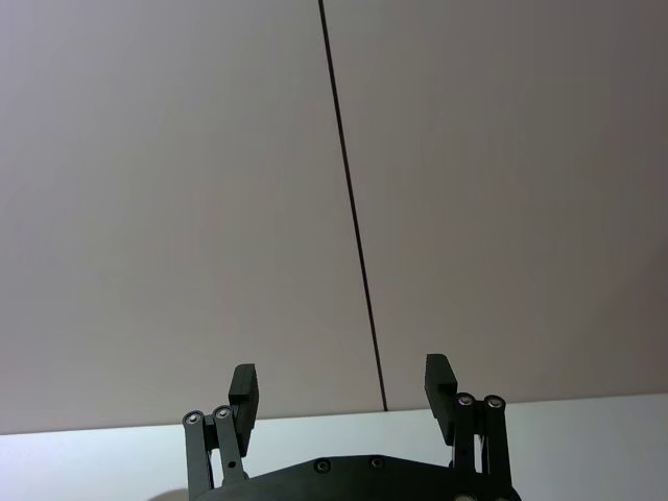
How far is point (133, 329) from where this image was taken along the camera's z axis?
0.508 metres

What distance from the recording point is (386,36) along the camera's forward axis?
14.52 inches

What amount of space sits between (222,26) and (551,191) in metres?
0.351

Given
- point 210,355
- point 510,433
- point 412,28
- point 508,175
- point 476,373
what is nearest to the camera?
point 412,28

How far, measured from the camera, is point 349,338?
0.475 metres

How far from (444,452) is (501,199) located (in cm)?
26.7

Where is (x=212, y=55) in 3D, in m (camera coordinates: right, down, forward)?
(-0.116, -0.189, 0.395)

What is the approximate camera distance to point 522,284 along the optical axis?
42.8cm

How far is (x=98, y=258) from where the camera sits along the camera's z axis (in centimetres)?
48.2

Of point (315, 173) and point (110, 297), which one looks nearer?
point (315, 173)

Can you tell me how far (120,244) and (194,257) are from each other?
0.294 ft

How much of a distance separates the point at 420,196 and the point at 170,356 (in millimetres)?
360

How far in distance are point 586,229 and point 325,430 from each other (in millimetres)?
358

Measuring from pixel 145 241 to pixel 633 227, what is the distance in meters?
0.509

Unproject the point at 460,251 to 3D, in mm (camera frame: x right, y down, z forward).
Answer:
(133, 0, 426)

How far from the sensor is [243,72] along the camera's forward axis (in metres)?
0.396

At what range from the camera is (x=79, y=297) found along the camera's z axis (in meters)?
0.502

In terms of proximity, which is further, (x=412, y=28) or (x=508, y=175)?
(x=508, y=175)

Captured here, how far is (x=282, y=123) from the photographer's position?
0.407 meters

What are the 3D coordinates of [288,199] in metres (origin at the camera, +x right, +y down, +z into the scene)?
(-0.045, -0.054, 0.431)

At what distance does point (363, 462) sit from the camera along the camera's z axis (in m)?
0.111

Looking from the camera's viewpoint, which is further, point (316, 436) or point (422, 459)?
point (316, 436)

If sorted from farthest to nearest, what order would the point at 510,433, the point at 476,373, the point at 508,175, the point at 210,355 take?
the point at 210,355 > the point at 476,373 > the point at 510,433 > the point at 508,175
